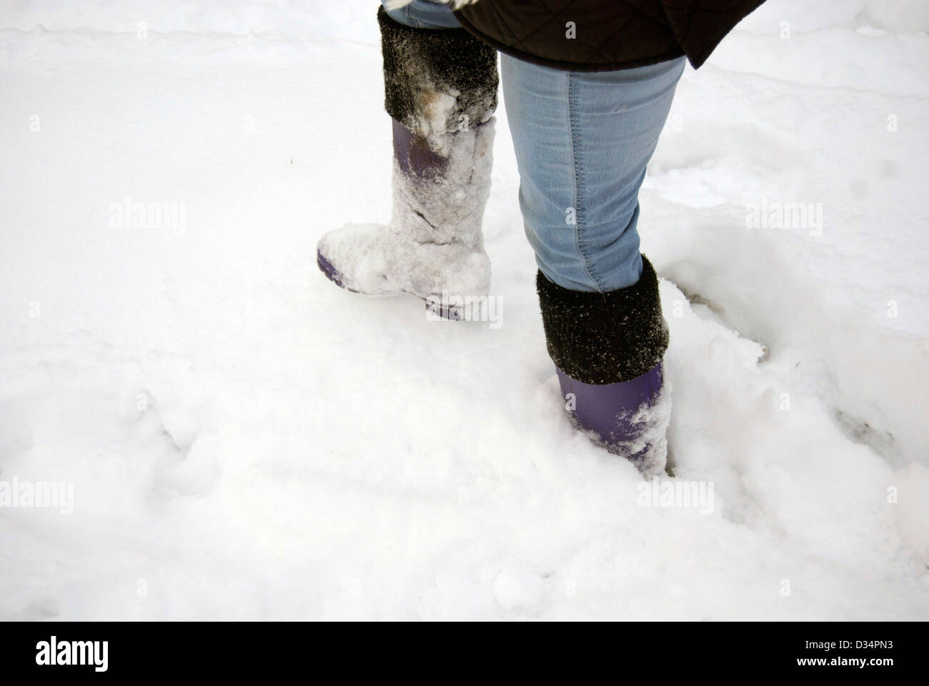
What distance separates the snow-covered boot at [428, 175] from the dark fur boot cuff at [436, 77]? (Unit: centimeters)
14.1cm
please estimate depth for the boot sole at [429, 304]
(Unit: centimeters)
128.2cm
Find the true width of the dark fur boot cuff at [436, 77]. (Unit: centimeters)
16.0cm
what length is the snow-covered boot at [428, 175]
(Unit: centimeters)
34.9cm
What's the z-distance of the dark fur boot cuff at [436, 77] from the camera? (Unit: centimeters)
104.6cm
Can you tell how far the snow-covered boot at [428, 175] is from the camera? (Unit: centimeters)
114.9cm
